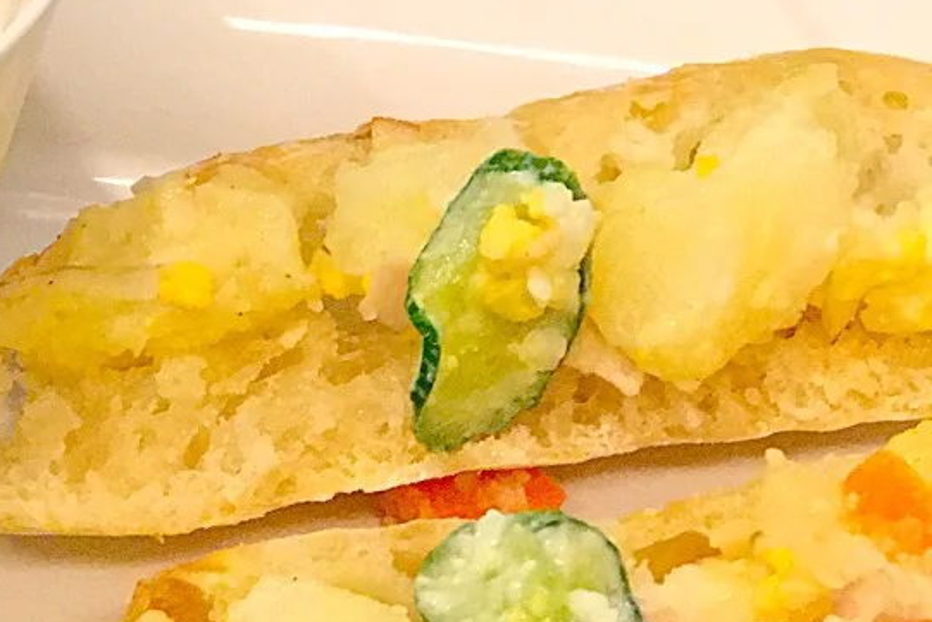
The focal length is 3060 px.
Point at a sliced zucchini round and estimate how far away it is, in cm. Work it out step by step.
Pixel: (498, 295)
Edges: (448, 450), (543, 157)
Size in pixels = √((543 - 448)² + (450 - 157)²) = 308 px
True size ≈ 3.6 cm
Depth = focal length · true size / size in pixels = 3060 · 3.6 / 308 = 35.8 cm
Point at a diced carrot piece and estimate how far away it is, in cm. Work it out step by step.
Pixel: (472, 493)
Edges: (374, 505), (560, 488)
Size in pixels = √((560 - 374)² + (505 - 488)²) = 187 px
True size ≈ 2.3 cm
Depth = focal length · true size / size in pixels = 3060 · 2.3 / 187 = 37.6 cm
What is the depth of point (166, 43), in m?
0.41
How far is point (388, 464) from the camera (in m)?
0.37
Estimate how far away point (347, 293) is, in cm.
37.7
